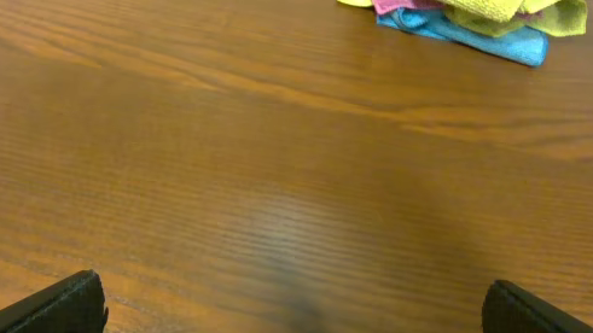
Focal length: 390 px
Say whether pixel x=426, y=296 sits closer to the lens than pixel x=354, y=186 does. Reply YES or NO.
YES.
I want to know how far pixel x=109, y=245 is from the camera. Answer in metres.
0.225 m.
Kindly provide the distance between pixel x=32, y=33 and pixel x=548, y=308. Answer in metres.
0.404 m.
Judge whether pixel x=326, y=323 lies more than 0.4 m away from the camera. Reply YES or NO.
NO.
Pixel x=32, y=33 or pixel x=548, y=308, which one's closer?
Pixel x=548, y=308.
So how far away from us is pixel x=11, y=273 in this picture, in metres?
0.209 m.
